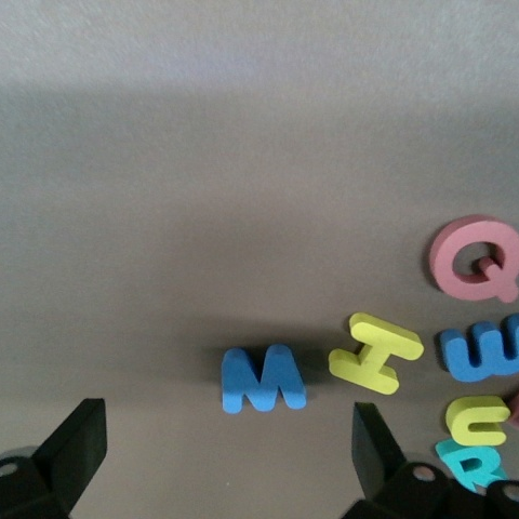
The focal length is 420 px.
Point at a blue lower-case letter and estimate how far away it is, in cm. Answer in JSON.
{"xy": [242, 383], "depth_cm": 18.6}
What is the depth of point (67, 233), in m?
0.172
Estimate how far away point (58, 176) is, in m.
0.163
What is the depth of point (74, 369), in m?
0.200
